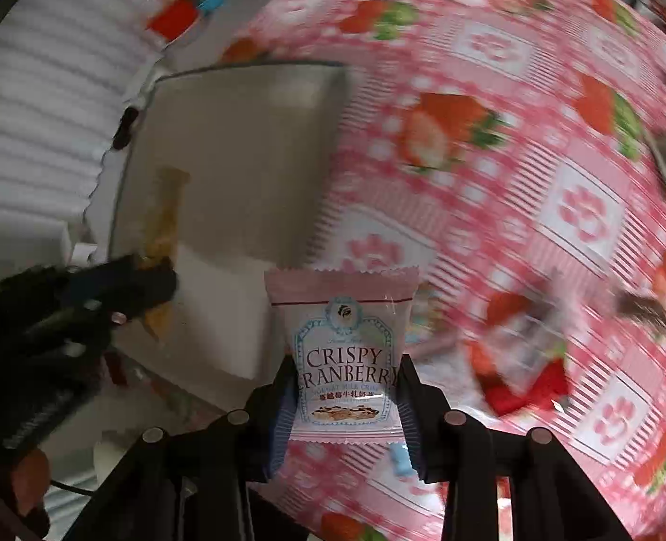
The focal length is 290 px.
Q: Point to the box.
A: <249, 129>
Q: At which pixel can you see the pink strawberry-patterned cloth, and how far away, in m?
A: <509, 177>, 0.175 meters
